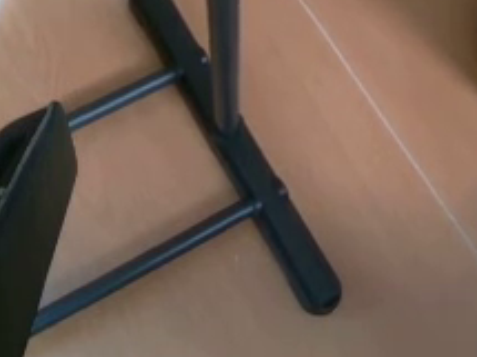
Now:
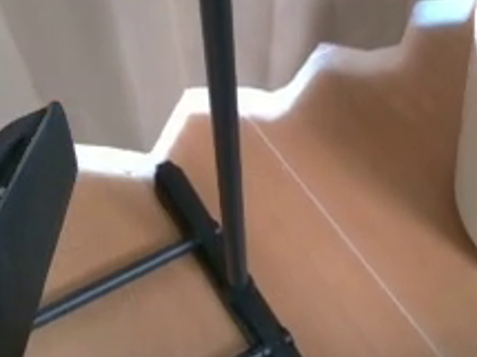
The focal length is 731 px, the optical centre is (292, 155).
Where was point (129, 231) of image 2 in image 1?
[100, 52]
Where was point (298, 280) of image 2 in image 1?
[295, 120]
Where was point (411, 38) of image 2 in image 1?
out of view
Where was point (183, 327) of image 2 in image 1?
[164, 170]
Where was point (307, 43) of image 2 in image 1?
out of view
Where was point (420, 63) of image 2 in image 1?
out of view
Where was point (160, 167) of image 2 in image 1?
out of view
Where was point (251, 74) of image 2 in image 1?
out of view
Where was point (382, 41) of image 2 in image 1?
out of view
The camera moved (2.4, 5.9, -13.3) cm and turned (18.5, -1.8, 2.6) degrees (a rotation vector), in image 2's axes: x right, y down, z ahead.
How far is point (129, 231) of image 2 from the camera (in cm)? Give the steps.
In image 1: (100, 52)
Lens distortion: small
With the camera's turn undone = (100, 52) rotated by (-18.5, 1.8, -2.6) degrees = (124, 298)
Disparity in y = 298 - 231 = 67 px
Pixels from centre = 298 - 155 = 143 px
Depth = (focal length · move down - pixels from centre · move ahead) / disparity = (731 · 5.9 - 143 · (-13.3)) / 67 = (4312.9 - (-1901.9)) / 67 = 6214.8 / 67 = 92.8 cm
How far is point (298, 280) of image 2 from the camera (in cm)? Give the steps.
In image 1: (295, 120)
Lens distortion: small
With the camera's turn undone = (295, 120) rotated by (-18.5, 1.8, -2.6) degrees = (323, 361)
Disparity in y = 361 - 280 = 81 px
Pixels from centre = 361 - 155 = 206 px
Depth = (focal length · move down - pixels from centre · move ahead) / disparity = (731 · 5.9 - 206 · (-13.3)) / 81 = (4312.9 - (-2739.8)) / 81 = 7052.7 / 81 = 87.1 cm
